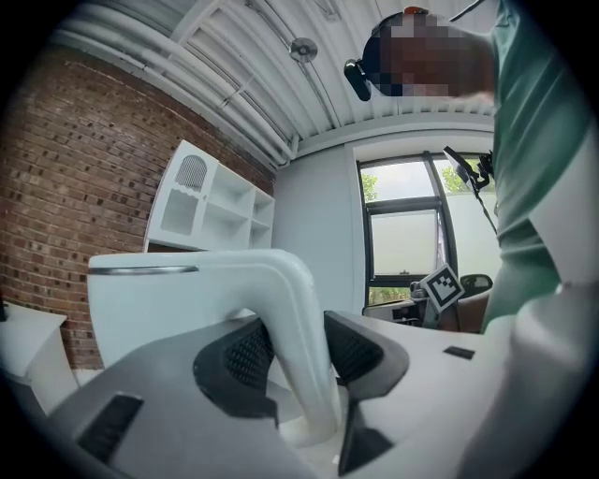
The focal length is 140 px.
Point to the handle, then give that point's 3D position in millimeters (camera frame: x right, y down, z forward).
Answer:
(290,318), at (-5, 50, 84)

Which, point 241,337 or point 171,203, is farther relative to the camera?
point 171,203

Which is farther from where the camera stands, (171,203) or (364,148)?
(364,148)

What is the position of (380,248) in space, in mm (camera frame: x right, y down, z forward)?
(935, 87, 1489)

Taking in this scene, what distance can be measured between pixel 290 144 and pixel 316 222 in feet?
3.930

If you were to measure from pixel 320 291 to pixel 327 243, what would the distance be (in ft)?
1.625

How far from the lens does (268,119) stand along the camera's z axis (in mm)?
1460

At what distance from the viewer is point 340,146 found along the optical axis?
1629mm

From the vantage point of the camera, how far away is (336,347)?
3.30 inches

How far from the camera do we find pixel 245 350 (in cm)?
6.8

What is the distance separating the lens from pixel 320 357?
8.2 cm

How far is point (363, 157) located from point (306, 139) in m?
0.832

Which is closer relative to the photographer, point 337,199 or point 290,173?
point 337,199

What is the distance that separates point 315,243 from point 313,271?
0.302 m

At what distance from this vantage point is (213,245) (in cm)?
111.0

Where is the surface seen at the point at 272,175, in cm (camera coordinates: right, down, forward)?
(-39.5, -100.0, 202.7)

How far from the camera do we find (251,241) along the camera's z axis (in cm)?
149.3

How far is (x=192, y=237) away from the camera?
2.435ft
